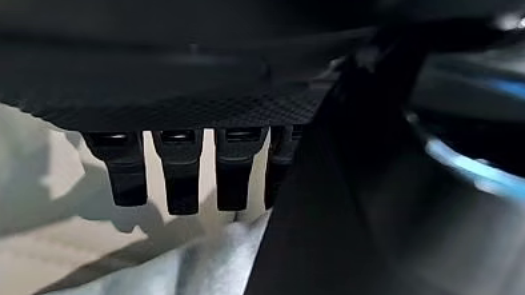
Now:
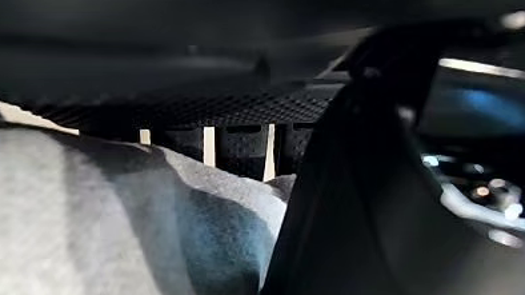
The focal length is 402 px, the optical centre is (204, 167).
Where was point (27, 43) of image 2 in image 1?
on the gripper
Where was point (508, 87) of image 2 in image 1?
moved
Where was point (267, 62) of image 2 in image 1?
on the gripper
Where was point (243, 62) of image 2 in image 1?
on the gripper
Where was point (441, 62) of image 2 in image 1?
moved
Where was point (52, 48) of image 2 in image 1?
on the gripper
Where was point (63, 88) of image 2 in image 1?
on the gripper
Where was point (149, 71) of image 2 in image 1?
on the gripper
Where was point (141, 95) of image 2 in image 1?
on the gripper
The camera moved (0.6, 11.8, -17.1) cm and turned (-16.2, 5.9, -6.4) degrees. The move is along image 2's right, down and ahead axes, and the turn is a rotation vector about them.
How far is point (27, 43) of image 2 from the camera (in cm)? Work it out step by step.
Match in image 1: it moves with the camera, so can't triangulate
Depth by eye ≈ 6.1 cm
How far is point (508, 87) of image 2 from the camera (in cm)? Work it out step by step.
Match in image 1: it moved, so can't triangulate
Depth by eye ≈ 6.1 cm
